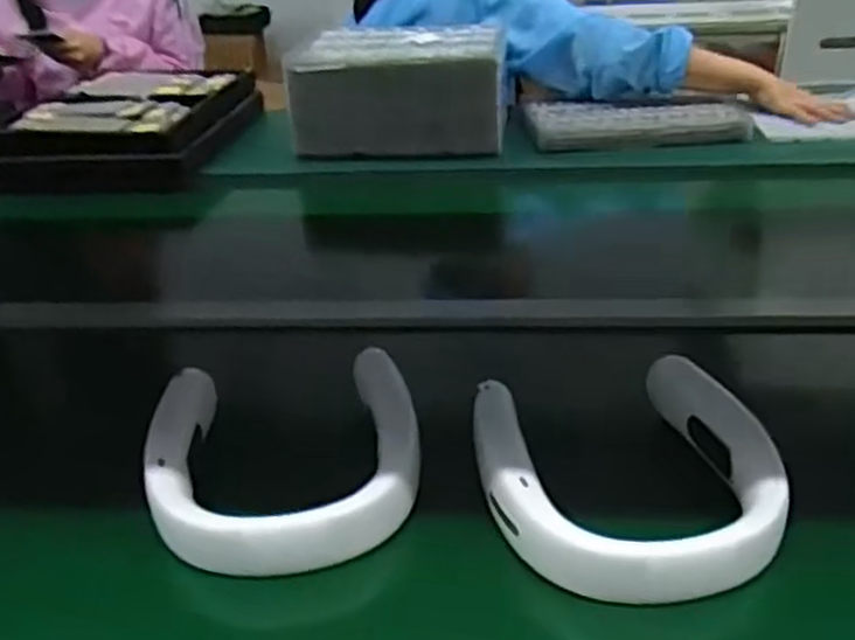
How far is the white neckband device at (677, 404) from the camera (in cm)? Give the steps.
Opposite edges: (479, 479), (788, 479)
Physical size ≈ 20.4 cm
Size in pixels = 788 − 479 = 309 px
Focal length ≈ 860 px
Depth = focal length × physical size / size in pixels = 860 × 20.4 / 309 = 56.8 cm
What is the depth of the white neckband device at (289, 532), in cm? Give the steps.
Opposite edges: (144, 461), (421, 461)
Physical size ≈ 19.4 cm
Size in pixels = 421 − 144 = 277 px
Depth = focal length × physical size / size in pixels = 860 × 19.4 / 277 = 60.2 cm
